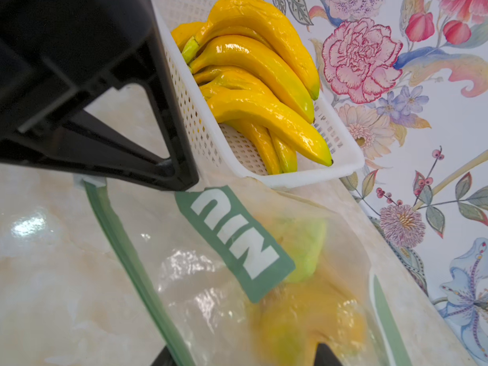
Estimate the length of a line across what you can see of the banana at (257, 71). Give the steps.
True span: about 16.0 cm
Opposite edges: (204, 48), (307, 93)
Apparent span = sqrt((307 - 204)^2 + (93 - 48)^2) = 112 px
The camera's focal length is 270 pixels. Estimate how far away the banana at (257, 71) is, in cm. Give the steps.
Distance from the camera = focal length * true span / apparent span = 270 * 16.0 / 112 = 38.6 cm
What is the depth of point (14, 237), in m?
0.227
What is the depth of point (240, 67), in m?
0.397
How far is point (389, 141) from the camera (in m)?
0.507
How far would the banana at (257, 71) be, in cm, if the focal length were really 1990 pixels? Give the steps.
Distance from the camera = focal length * true span / apparent span = 1990 * 16.0 / 112 = 284.3 cm
